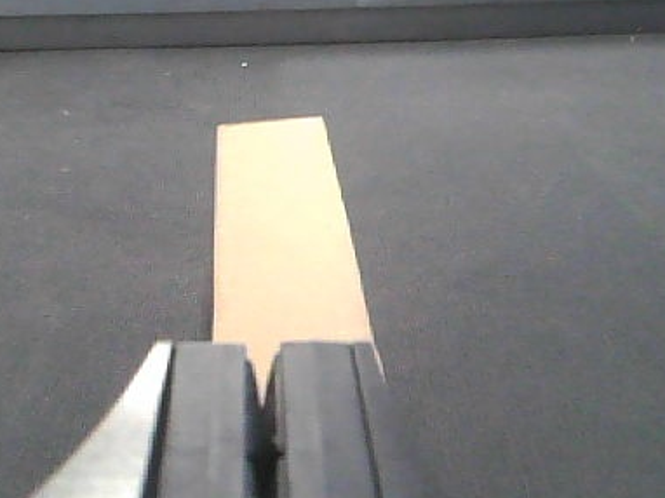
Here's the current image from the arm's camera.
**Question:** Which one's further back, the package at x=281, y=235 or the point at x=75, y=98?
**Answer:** point at x=75, y=98

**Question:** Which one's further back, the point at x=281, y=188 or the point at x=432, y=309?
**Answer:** point at x=432, y=309

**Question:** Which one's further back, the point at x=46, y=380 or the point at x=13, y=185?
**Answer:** point at x=13, y=185

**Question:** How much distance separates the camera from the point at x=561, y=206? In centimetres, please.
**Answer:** 65.7

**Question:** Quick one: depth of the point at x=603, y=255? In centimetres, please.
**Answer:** 60.3

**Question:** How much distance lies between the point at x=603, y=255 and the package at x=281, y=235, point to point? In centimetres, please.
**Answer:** 33.0

